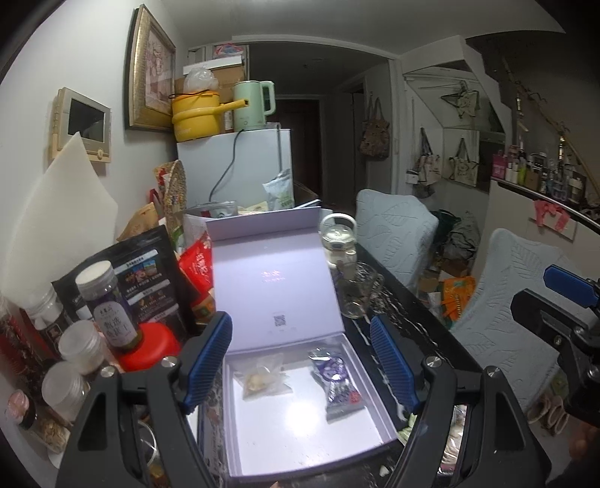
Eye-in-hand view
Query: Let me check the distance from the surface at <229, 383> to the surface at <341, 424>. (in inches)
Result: roughly 7.7 inches
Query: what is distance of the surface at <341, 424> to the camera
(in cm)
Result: That's 28.1 centimetres.
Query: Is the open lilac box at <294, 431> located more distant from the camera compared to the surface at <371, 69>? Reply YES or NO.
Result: NO
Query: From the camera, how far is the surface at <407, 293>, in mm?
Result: It's about 583 millimetres away.
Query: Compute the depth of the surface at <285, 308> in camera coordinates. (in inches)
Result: Maybe 15.9 inches.
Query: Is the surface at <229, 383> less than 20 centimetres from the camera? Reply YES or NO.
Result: NO
